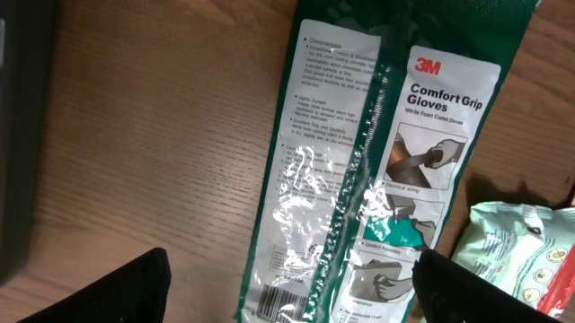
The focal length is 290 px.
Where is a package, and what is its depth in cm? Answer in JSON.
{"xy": [398, 63], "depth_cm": 17.7}
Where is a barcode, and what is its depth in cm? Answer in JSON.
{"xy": [282, 305], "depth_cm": 22.8}
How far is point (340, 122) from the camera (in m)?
0.188
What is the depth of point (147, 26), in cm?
19.1
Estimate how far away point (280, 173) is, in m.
0.202
